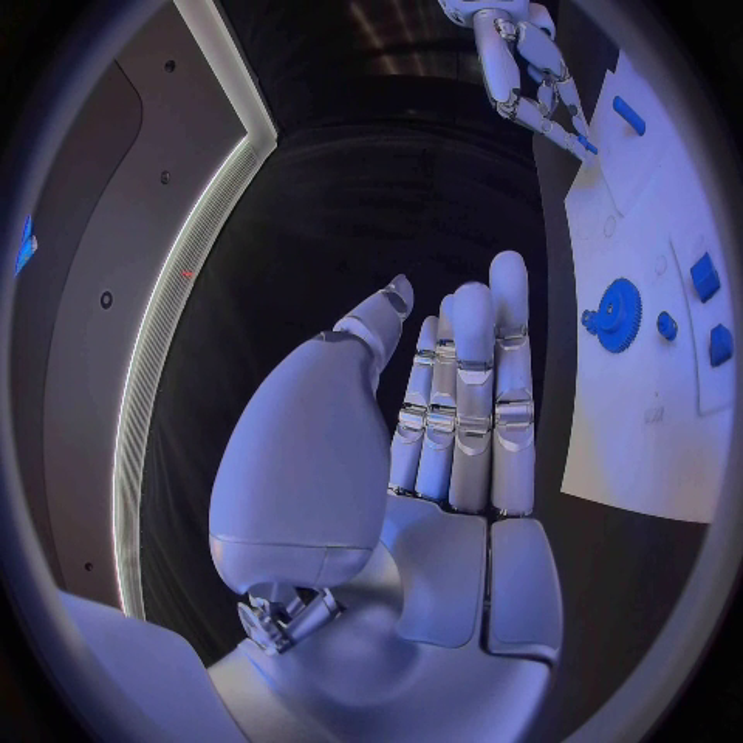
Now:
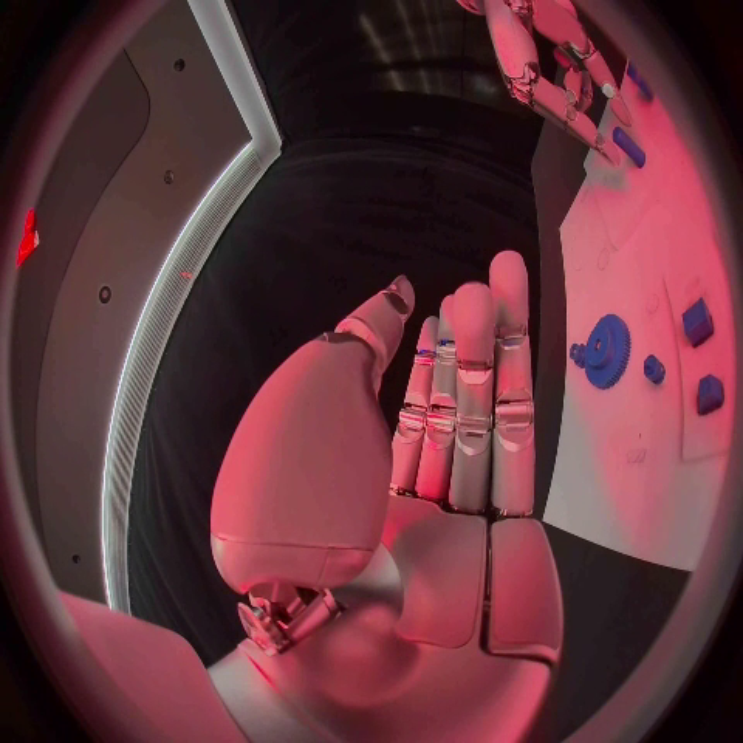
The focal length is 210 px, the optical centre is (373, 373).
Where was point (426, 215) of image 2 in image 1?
[427, 197]
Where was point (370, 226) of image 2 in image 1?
[371, 210]
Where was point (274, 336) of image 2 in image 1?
[279, 326]
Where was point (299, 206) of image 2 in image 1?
[298, 196]
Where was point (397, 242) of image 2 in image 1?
[399, 224]
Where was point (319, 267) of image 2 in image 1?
[321, 254]
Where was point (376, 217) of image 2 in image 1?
[377, 201]
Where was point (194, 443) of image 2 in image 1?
[202, 440]
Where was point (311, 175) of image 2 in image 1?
[309, 164]
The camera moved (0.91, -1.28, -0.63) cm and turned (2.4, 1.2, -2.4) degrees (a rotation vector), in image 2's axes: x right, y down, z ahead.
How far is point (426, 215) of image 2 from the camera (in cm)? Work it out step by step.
In image 1: (427, 197)
Lens distortion: too large to triangulate
Depth: about 68.7 cm
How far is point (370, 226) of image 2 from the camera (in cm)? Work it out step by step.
In image 1: (371, 210)
Lens distortion: too large to triangulate
Depth: about 72.3 cm
